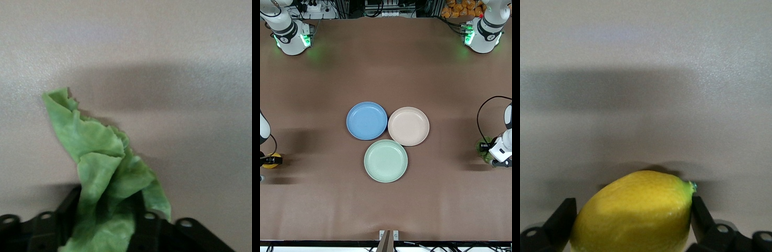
1. How far is pixel column 123, row 92 from the leaf at column 101, row 173 (cm)? Number only.
5.6
2. what depth is pixel column 197, row 53 at
(in cm) Number only.
13.8
3. Quick one: depth of the leaf at column 101, row 173 (cm)? Number only.
12.7
